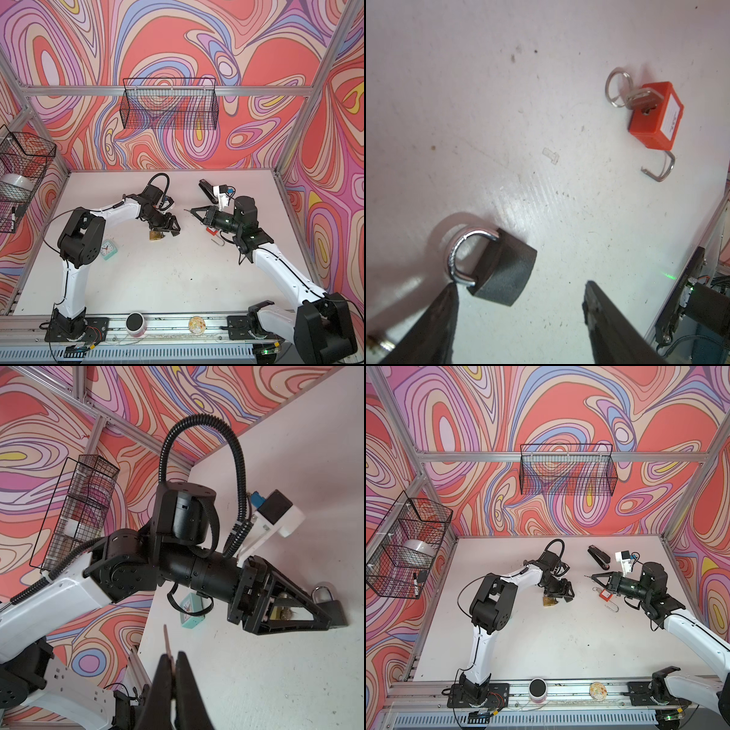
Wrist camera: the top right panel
**Question:** how much sideways and how much vertical for the gripper to target the red padlock near (x=657, y=116)
**Answer:** 105 mm right, 58 mm up

